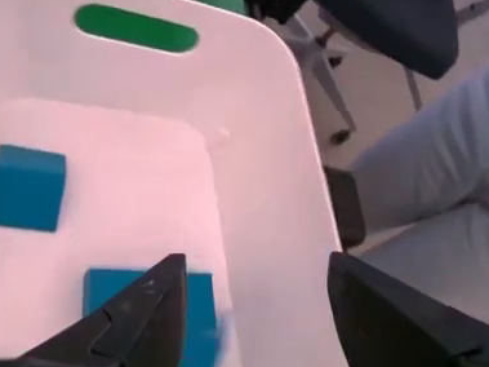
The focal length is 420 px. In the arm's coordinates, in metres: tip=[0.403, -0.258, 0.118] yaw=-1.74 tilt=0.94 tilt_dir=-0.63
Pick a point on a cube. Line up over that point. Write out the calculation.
Cube: at (23, 188)
Spot straight below the gripper: (128, 330)
Gap right in the picture ~ -0.054 m
Gap up in the picture ~ 0.051 m
Picture right, in the arm's axes = (cos(yaw), sin(yaw)) = (cos(-1.74), sin(-1.74)) = (-0.168, -0.986)
Picture up, in the arm's axes = (-sin(yaw), cos(yaw)) = (0.986, -0.168)
Move = gap right * picture right + gap up * picture up = -0.054 * (-0.168, -0.986) + 0.051 * (0.986, -0.168) = (0.059, 0.045) m
Target = tip + move = (0.403, -0.258) + (0.059, 0.045) = (0.462, -0.213) m
Length of the move = sqrt(0.059**2 + 0.045**2) = 0.074 m
Lined up before the move (within 0.02 m)? 0.074 >= 0.02, so no
